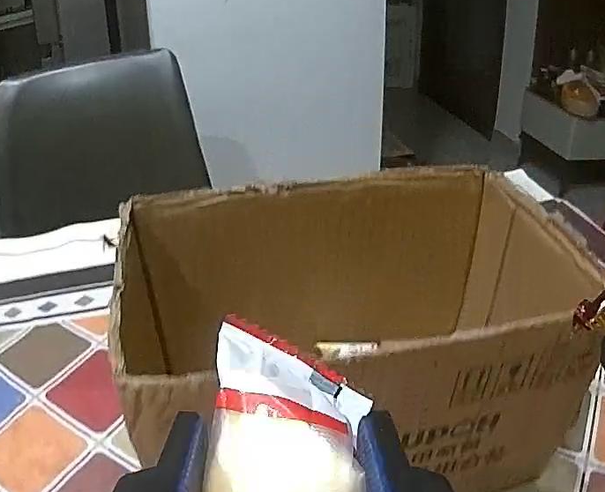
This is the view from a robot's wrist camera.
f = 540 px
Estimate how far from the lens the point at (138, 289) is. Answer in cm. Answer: 28.4 cm
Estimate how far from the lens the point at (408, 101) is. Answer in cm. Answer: 340.7 cm
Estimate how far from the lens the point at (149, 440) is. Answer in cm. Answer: 20.1 cm
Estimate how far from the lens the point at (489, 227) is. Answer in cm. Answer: 34.7 cm
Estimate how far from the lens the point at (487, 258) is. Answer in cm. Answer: 35.8 cm
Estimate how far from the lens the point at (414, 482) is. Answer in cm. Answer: 9.0 cm
